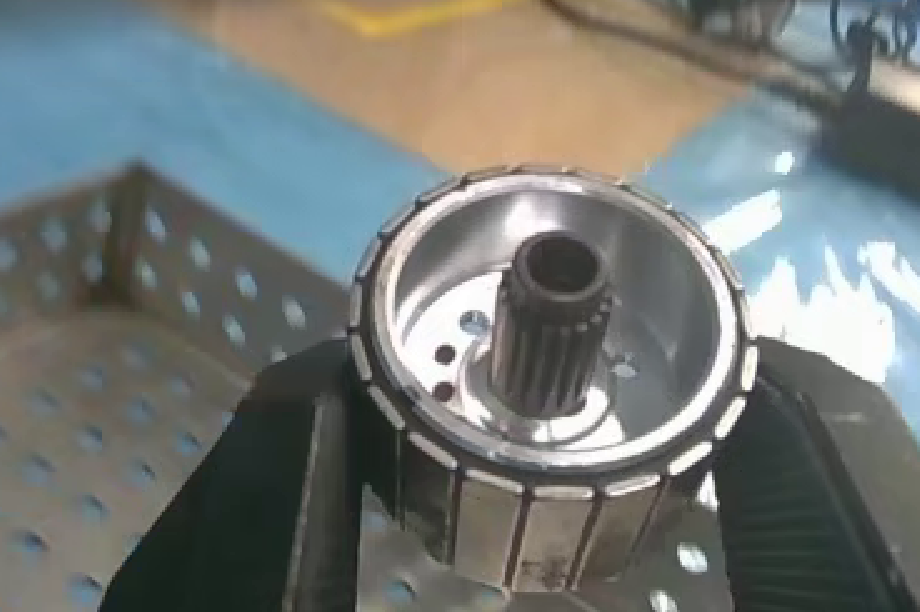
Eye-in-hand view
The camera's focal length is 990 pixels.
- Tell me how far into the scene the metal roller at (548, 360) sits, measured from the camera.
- Around 8.6 cm.
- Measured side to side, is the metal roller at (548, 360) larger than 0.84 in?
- yes
